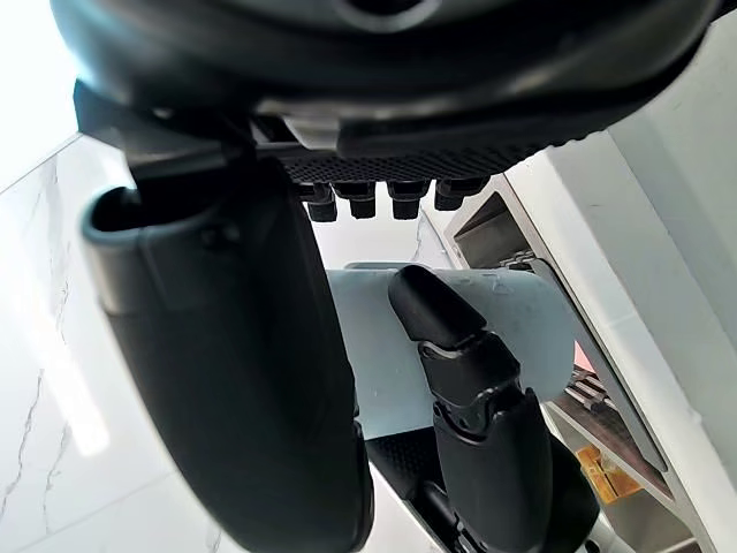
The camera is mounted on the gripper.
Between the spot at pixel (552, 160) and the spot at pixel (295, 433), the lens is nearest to the spot at pixel (295, 433).
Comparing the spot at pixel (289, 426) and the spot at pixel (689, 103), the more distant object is the spot at pixel (689, 103).
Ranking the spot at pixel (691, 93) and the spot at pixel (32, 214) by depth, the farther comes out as the spot at pixel (32, 214).
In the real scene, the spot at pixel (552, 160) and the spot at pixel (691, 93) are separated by twelve centimetres, point to point.
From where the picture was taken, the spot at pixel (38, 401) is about seventy-nine centimetres away.
